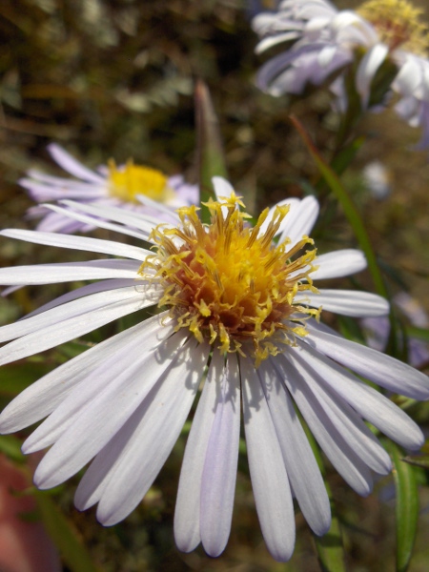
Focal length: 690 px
A grasp on the flower disc floret at [233, 278] requires a jaw opening of about 14 mm.
A string stretched from the white petal at [267, 468] to the narrow green leaf at [346, 208] would measure 30 mm.
Measured from the camera, the flower disc floret at [233, 278] is 60 mm away.
